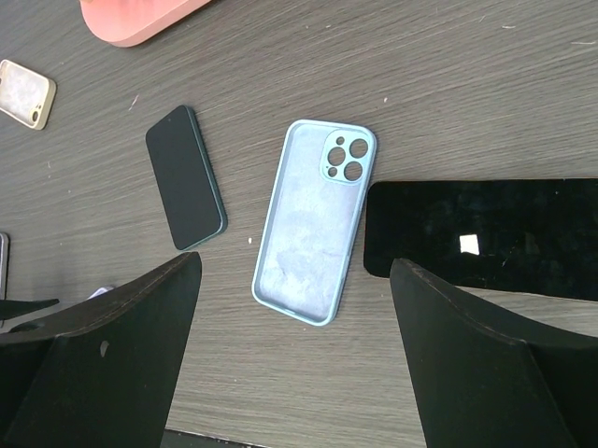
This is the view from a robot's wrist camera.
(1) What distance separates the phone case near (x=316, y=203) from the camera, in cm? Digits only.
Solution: 31.3
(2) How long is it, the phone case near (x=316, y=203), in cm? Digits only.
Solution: 16.9
